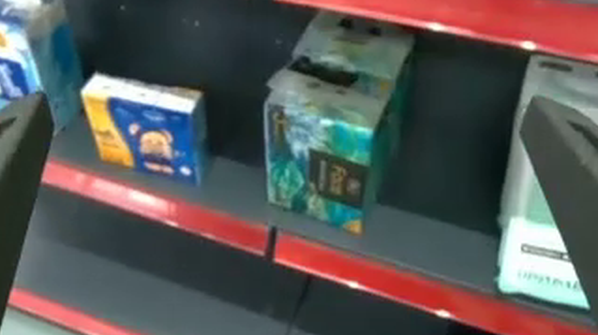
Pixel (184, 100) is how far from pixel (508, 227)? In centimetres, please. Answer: about 42.5 centimetres
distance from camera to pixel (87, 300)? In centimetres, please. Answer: about 109.2 centimetres
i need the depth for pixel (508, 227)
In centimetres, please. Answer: about 75.9 centimetres
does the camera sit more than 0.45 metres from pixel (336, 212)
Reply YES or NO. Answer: YES
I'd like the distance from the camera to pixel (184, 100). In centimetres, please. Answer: about 76.3 centimetres
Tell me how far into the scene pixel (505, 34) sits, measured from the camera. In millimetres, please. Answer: about 495 millimetres
